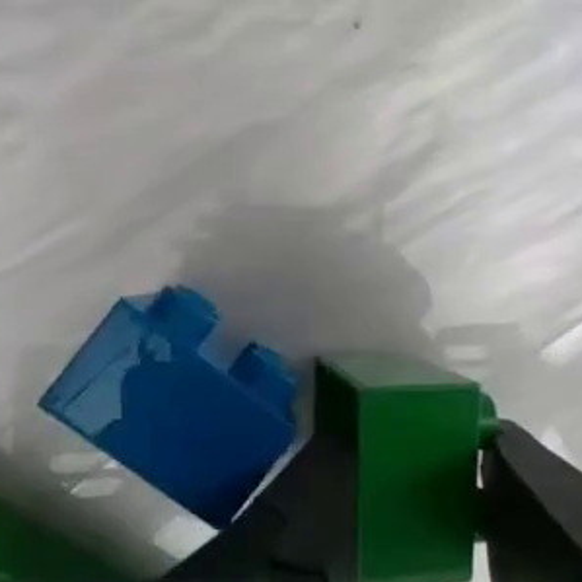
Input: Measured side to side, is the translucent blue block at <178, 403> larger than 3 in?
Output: no
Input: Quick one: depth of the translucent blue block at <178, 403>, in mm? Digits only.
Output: 96
